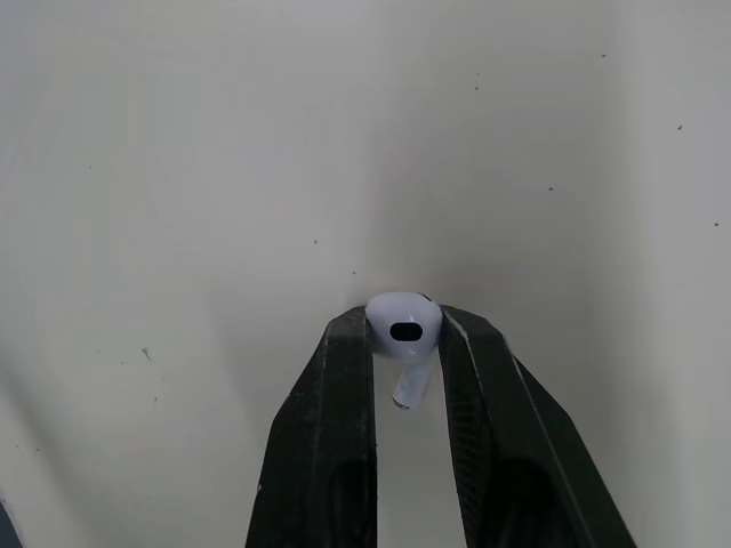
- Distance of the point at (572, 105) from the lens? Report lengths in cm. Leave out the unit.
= 9.6
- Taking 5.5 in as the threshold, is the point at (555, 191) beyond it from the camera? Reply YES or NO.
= NO
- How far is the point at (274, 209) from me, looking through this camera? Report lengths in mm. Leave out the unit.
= 101
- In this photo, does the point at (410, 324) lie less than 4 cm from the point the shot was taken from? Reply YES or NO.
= NO
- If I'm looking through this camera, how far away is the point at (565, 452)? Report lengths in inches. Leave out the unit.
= 2.4
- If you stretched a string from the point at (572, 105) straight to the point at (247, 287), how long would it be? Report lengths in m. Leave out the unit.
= 0.084
